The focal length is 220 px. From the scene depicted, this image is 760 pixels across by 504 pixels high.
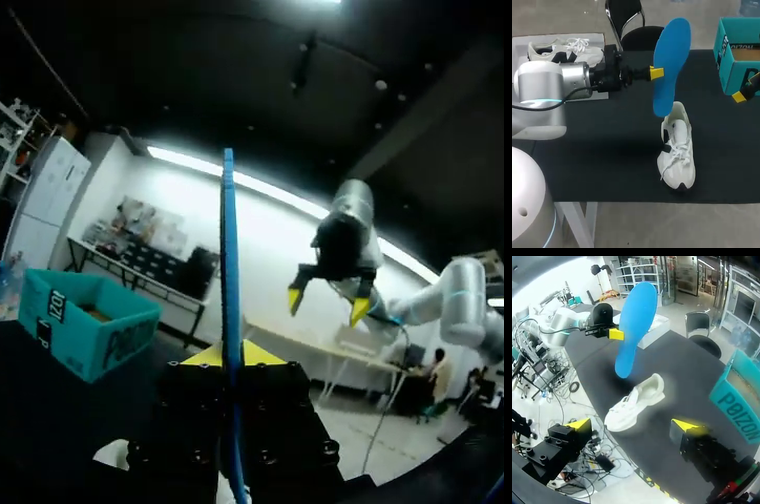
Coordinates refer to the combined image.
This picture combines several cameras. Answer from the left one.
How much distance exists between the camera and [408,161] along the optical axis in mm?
2168

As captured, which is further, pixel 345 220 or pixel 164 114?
pixel 164 114

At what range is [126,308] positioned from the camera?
27.92 inches

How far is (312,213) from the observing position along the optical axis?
3159 millimetres

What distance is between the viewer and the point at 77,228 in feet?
8.88

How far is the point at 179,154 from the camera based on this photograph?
2.83m

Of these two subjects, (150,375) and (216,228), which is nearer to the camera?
(150,375)

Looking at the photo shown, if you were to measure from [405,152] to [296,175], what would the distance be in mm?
1658

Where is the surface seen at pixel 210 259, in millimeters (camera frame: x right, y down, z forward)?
(-523, 86, 2771)

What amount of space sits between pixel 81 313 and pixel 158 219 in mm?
3077

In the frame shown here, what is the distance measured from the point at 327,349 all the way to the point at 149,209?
3.28 meters

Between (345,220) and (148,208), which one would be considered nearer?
(345,220)

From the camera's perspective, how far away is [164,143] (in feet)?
9.68

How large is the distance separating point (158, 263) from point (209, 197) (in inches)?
51.23

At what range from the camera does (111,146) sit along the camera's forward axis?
271.5 cm

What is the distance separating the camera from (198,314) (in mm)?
2901

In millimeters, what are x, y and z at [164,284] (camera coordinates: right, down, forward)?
(-1103, 409, 2665)
